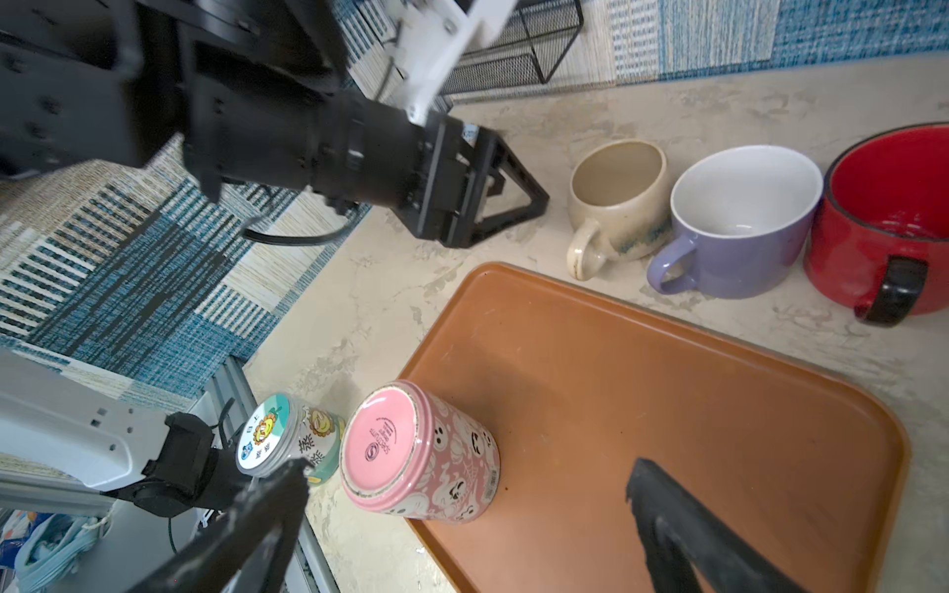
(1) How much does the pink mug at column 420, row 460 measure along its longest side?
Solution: The longest side of the pink mug at column 420, row 460 is approximately 133mm.
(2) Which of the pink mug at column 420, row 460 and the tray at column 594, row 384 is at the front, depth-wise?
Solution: In this photo, of the pink mug at column 420, row 460 and the tray at column 594, row 384, the one closer to the camera is the pink mug.
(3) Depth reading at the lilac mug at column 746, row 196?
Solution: The depth at the lilac mug at column 746, row 196 is 282mm.
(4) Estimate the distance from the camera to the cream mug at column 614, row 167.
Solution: The picture puts the cream mug at column 614, row 167 at a depth of 344mm.
